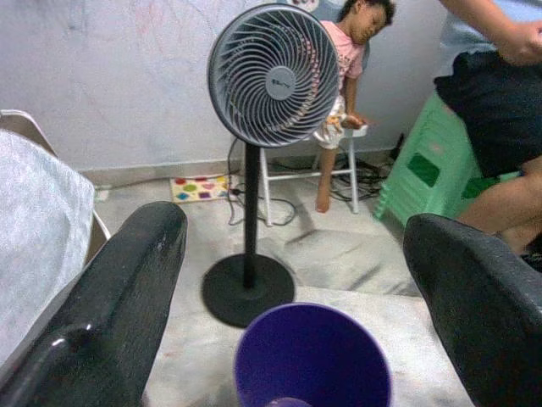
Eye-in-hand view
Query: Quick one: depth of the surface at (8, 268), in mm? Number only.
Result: 216
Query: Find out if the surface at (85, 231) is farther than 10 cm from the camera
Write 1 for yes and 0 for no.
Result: 1
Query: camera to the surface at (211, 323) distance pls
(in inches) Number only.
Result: 38.0
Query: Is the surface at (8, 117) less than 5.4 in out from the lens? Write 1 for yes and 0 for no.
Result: 0
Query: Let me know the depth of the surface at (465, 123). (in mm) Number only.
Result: 1007
